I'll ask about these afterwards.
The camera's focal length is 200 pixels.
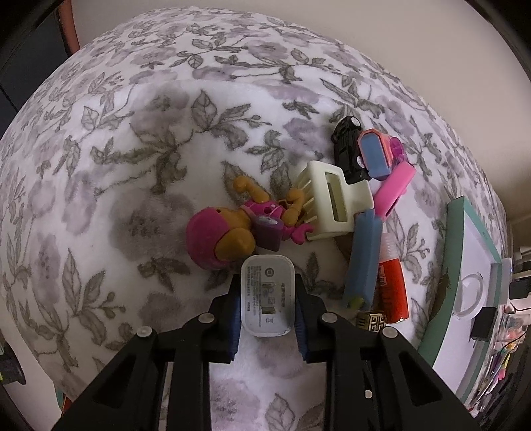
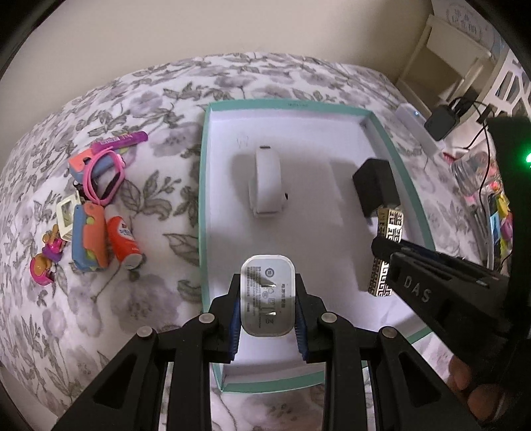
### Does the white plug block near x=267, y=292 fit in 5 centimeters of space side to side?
Yes

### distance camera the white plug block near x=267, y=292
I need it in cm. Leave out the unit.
9.7

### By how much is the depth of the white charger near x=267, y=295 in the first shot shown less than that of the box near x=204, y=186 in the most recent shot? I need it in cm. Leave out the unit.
7.4

